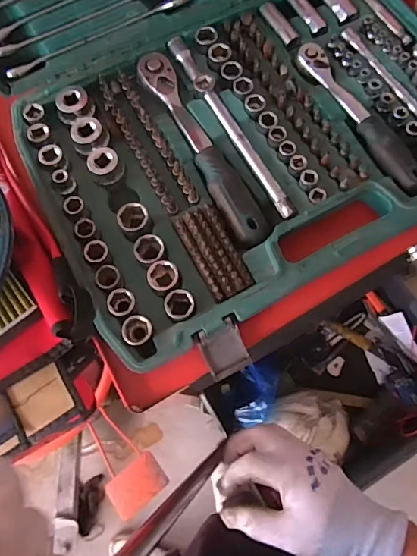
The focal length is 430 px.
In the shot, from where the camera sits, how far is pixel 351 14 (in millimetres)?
483

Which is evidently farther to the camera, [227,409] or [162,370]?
[227,409]

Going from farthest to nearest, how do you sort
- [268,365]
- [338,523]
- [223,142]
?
[268,365] → [223,142] → [338,523]

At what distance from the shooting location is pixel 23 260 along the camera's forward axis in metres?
0.41

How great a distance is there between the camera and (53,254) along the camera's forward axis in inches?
15.49

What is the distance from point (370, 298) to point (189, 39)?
36.56 inches

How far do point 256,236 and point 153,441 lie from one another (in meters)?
1.16

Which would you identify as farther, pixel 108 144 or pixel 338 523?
pixel 108 144

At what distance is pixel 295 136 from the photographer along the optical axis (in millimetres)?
447

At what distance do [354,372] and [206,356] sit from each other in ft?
2.93

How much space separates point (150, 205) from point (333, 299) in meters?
0.88

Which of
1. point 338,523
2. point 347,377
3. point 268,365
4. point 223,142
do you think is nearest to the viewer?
point 338,523

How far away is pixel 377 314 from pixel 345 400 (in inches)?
9.80

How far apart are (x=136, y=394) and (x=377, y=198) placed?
0.29m

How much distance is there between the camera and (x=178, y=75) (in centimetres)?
46.8

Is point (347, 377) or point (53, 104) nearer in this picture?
point (53, 104)

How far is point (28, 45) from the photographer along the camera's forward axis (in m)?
0.45

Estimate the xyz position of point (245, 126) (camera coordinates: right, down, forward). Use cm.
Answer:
(3.9, -16.1, 44.4)

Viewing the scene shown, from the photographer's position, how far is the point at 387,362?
118.7 cm

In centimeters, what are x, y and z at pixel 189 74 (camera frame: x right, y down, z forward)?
(-2.1, -22.6, 46.1)

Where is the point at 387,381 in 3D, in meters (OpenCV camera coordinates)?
(0.466, 0.266, 1.168)

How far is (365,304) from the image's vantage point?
3.967ft

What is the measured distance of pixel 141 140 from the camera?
46.1 cm
